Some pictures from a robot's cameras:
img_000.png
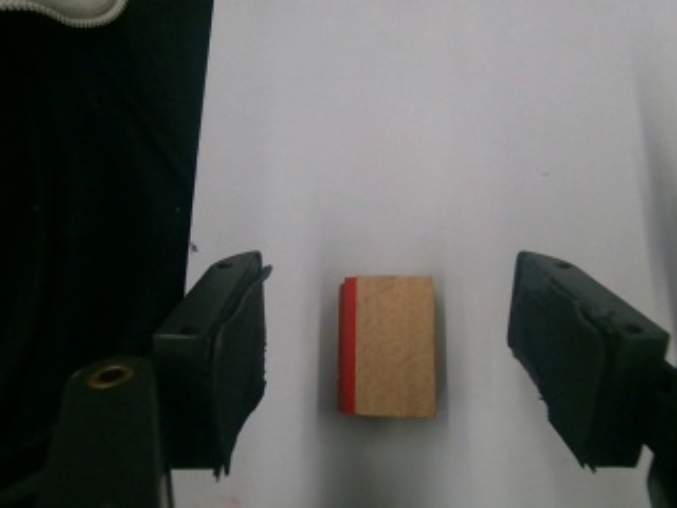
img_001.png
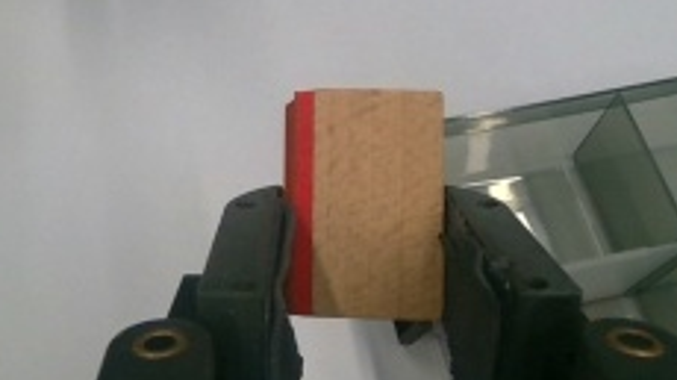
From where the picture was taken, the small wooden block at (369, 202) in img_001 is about 3.3 inches away.
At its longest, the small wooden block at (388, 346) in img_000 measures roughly 1.4 inches.
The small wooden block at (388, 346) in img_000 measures 1.0 inches across.
